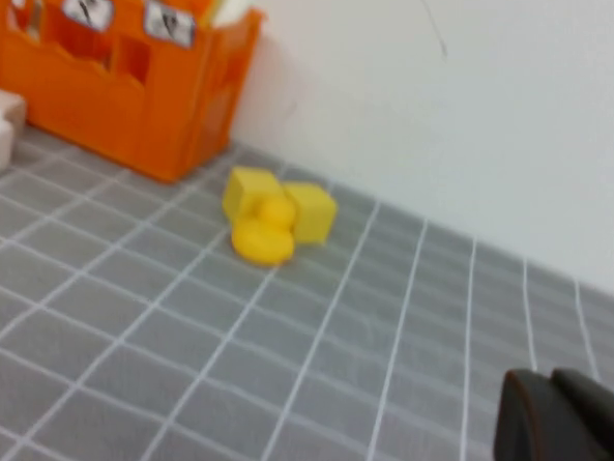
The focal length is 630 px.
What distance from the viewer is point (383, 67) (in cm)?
56.3

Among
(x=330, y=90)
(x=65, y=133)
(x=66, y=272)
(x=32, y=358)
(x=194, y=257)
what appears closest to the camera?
(x=32, y=358)

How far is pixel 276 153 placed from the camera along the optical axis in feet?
2.03

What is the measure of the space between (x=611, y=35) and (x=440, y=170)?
6.73 inches

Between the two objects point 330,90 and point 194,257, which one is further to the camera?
point 330,90

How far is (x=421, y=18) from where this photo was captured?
54.0 centimetres

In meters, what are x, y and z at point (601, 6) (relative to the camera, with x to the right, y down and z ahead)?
(0.231, -0.176, 0.506)

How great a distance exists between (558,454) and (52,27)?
47.9 cm

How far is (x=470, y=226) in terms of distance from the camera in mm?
597

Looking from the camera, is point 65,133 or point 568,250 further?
point 568,250

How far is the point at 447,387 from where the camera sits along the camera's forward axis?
387 mm

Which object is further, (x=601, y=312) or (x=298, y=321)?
(x=601, y=312)

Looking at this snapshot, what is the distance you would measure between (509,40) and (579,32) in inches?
2.07

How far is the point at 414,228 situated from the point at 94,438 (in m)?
0.37

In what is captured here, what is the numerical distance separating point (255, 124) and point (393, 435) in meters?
0.36

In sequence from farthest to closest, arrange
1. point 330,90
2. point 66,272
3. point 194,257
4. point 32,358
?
point 330,90, point 194,257, point 66,272, point 32,358

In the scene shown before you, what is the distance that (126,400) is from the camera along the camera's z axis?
29.9 centimetres

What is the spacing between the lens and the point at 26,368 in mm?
298

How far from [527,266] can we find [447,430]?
0.27 m

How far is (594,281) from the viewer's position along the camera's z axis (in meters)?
0.59

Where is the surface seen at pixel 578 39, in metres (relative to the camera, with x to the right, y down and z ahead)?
(0.218, -0.153, 0.518)

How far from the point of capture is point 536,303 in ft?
1.73

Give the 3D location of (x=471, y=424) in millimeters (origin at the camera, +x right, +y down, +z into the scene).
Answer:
(95, 112, 365)
